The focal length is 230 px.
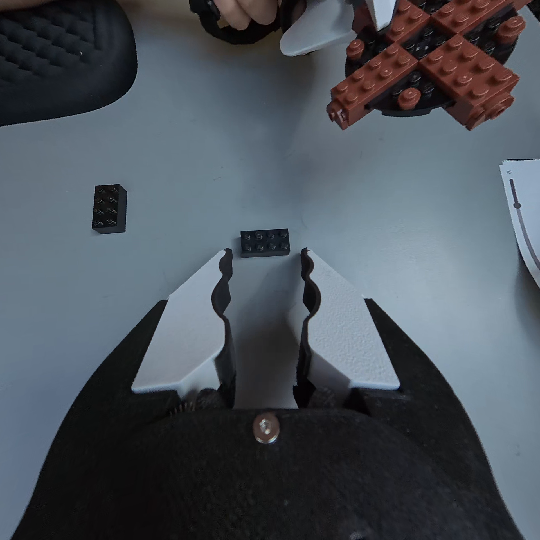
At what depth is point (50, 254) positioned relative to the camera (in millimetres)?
152

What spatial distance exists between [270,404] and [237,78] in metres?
0.25

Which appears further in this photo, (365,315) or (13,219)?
(13,219)

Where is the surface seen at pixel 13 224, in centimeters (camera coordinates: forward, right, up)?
(15.6, -17.7, 3.1)

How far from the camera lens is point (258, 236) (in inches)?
5.87

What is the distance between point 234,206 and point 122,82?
14.1 centimetres

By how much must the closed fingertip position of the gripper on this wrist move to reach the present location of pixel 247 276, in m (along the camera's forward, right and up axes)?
(0.000, -0.013, -0.017)

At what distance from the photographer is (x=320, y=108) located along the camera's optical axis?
190mm

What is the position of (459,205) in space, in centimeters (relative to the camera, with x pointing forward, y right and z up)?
(17.2, 14.4, 4.9)

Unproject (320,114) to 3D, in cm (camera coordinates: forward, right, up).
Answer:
(18.9, 4.2, 12.9)

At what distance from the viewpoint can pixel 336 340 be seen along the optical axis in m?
0.07

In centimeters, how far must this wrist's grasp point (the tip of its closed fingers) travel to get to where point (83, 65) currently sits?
19.8

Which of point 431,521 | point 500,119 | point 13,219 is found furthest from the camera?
point 500,119

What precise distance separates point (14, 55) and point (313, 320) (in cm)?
28.9

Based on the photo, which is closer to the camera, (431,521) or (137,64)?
(431,521)

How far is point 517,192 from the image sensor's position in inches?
6.86

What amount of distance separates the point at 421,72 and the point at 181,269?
160 millimetres

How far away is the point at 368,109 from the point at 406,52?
24mm

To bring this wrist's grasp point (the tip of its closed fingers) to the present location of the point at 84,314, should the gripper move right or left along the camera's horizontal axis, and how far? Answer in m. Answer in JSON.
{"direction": "left", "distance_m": 0.116}

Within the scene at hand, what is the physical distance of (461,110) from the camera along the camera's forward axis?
90 mm

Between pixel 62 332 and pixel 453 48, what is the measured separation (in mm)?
244

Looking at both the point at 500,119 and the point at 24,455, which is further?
the point at 500,119

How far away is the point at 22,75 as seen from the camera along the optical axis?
166mm

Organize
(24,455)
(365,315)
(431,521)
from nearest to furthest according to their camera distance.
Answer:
(431,521), (365,315), (24,455)

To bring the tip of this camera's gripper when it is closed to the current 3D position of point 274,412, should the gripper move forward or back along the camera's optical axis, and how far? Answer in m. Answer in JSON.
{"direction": "back", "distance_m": 0.100}

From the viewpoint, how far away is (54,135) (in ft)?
0.57

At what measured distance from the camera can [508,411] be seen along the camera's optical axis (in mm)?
138
